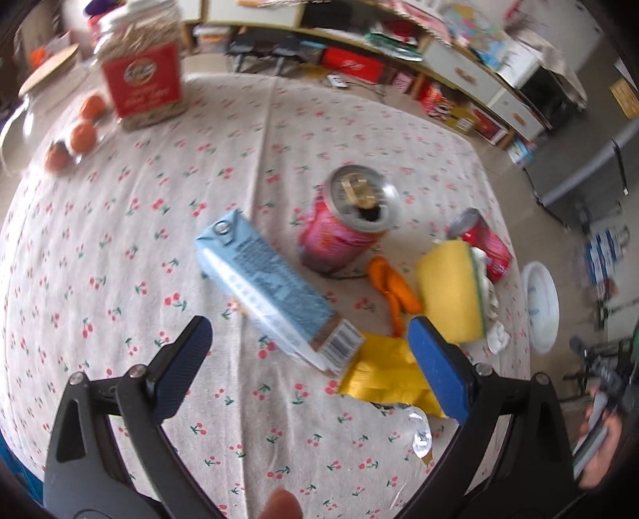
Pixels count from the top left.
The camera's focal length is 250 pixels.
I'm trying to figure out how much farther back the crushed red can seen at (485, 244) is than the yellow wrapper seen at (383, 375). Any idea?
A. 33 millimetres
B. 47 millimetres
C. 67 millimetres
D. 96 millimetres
C

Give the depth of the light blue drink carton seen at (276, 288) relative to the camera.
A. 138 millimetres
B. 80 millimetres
A

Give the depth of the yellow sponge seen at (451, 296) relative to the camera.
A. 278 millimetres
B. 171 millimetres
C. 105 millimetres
B

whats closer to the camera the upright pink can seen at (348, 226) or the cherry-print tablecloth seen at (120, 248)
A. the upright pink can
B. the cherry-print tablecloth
A

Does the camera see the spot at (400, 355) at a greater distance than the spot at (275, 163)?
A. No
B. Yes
A

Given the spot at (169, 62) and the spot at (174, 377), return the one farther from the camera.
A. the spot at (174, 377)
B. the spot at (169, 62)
B

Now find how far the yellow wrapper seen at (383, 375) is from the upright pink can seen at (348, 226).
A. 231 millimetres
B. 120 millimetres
B

